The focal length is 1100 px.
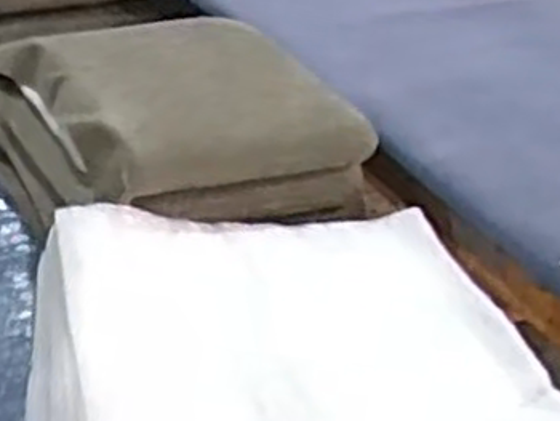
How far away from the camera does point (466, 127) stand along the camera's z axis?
67.06 inches

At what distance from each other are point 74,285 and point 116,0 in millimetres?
1020

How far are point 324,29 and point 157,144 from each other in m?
0.659

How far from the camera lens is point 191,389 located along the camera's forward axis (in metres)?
1.154

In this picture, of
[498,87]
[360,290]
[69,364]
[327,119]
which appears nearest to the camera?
[69,364]

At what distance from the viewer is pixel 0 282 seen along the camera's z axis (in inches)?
56.27

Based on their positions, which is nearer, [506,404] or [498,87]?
[506,404]

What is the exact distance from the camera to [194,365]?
1.194m

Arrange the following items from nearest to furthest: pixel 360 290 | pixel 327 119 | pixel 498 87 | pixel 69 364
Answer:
pixel 69 364
pixel 360 290
pixel 327 119
pixel 498 87

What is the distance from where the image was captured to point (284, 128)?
1.484 meters

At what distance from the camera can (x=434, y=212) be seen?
1.562 metres

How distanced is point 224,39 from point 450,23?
0.564 meters

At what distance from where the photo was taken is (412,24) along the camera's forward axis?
2015mm

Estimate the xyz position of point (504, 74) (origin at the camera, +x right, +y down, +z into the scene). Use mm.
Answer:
(379, -230, 1882)

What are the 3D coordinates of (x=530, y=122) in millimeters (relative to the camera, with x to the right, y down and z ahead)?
(389, -137, 1735)

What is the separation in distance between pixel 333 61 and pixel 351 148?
0.370 m

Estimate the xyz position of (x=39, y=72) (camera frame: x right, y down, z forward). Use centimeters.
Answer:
(-34.6, -19.8, 156.1)

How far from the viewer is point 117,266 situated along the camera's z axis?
4.230ft

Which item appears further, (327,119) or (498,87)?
(498,87)

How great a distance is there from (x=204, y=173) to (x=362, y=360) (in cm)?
33.5

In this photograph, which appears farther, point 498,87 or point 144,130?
point 498,87

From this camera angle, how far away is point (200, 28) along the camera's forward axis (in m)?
1.682

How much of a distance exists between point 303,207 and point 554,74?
0.635m
